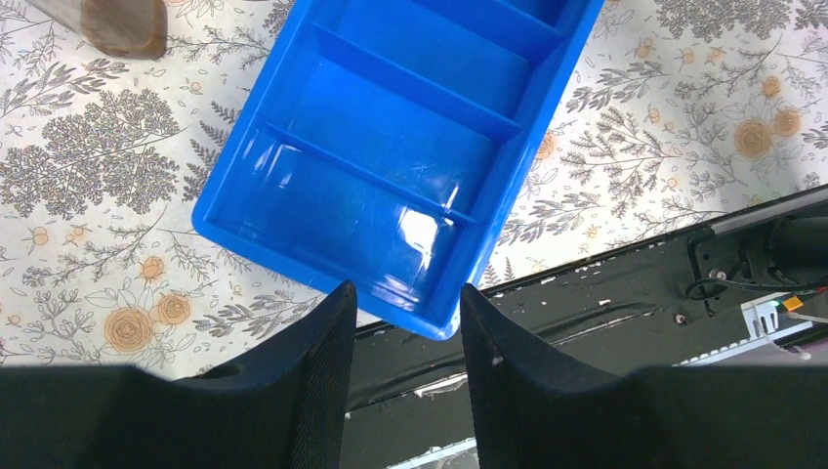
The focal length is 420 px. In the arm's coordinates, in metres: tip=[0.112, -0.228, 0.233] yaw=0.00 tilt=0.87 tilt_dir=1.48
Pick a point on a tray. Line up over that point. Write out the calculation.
Tray: pixel (363, 186)
Going straight down, the gripper lands at: (386, 258)
Offset right in the picture ≈ -0.021 m
Offset up in the picture ≈ 0.065 m
Picture right, in the arm's axes = (cos(yaw), sin(yaw)) = (cos(0.00), sin(0.00)) = (1.000, 0.000)
Picture up, in the arm's axes = (-sin(yaw), cos(yaw)) = (0.000, 1.000)
Move = offset right × picture right + offset up × picture up = -0.021 × (1.000, 0.000) + 0.065 × (0.000, 1.000) = (-0.021, 0.065) m
Goal = tip + move = (0.112, -0.228) + (-0.021, 0.065) = (0.091, -0.163) m
Length of the move = √((-0.021)² + 0.065²) = 0.068 m
Lined up before moving (within 0.02 m)? 0.068 ≥ 0.02, so no
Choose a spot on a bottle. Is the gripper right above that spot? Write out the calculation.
Bottle: pixel (122, 24)
Going straight down, the gripper lands at: (386, 258)
Offset right in the picture ≈ -0.206 m
Offset up in the picture ≈ 0.182 m
Picture right, in the arm's axes = (cos(yaw), sin(yaw)) = (cos(0.00), sin(0.00)) = (1.000, 0.000)
Picture up, in the arm's axes = (-sin(yaw), cos(yaw)) = (0.000, 1.000)
Move = offset right × picture right + offset up × picture up = -0.206 × (1.000, 0.000) + 0.182 × (0.000, 1.000) = (-0.206, 0.182) m
Goal = tip + move = (0.112, -0.228) + (-0.206, 0.182) = (-0.094, -0.046) m
Length of the move = √((-0.206)² + 0.182²) = 0.275 m
Lined up (within 0.02 m)? 0.275 ≥ 0.02, so no
